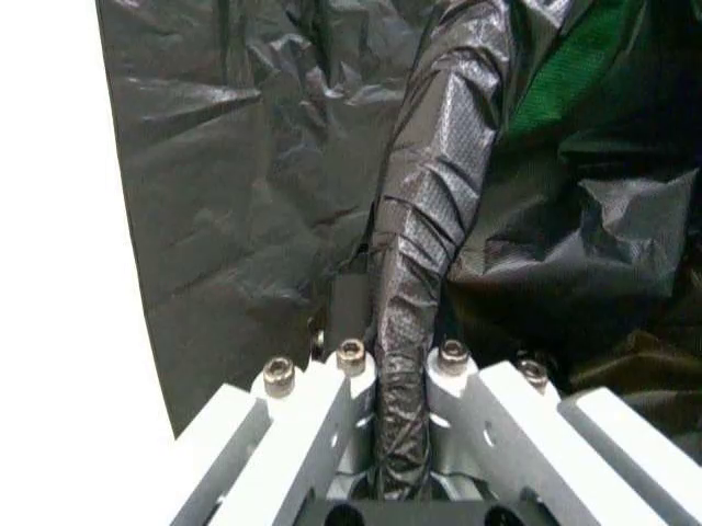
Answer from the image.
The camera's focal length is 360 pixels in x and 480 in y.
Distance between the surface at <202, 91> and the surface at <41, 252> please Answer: 13.9 cm
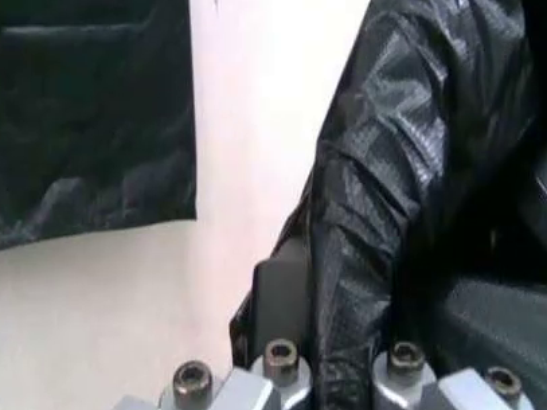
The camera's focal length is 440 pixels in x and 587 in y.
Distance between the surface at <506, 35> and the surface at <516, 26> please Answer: 0.6 cm
